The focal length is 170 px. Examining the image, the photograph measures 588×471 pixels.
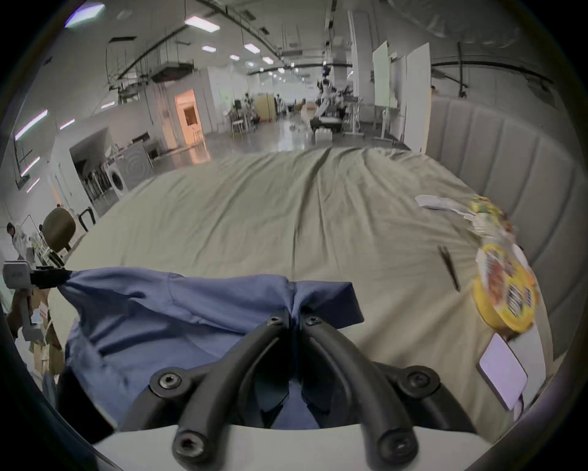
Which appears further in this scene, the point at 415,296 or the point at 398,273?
the point at 398,273

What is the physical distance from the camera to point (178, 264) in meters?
0.31

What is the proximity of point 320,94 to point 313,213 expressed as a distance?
411.1 cm

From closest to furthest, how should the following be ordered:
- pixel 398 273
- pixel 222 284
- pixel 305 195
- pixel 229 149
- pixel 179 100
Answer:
pixel 222 284 → pixel 398 273 → pixel 305 195 → pixel 229 149 → pixel 179 100

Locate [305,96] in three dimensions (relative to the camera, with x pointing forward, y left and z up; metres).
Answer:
(5.461, -0.454, 5.494)

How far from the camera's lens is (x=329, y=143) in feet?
9.04

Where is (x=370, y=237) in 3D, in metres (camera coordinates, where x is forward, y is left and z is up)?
(0.319, -0.148, -0.004)

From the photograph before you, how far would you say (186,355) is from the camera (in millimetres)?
155

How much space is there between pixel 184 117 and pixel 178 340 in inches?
328.86

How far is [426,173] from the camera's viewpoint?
51.3 centimetres

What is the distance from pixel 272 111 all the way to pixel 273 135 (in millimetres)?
3227

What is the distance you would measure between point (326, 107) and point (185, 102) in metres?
6.03

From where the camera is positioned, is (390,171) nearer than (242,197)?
No

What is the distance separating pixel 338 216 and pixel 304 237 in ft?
0.32

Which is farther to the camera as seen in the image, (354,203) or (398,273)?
(354,203)

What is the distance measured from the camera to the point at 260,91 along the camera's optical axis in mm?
5344

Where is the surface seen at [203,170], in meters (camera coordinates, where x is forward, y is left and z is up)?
(0.769, 0.460, 0.332)

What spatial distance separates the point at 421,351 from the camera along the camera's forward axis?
6.18 inches

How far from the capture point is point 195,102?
15.852ft

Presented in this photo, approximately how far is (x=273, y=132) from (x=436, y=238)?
4995 millimetres

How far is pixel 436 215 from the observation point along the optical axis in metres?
0.34

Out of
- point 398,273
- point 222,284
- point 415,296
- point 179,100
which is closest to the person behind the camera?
point 222,284

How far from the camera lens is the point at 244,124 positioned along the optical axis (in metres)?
4.75
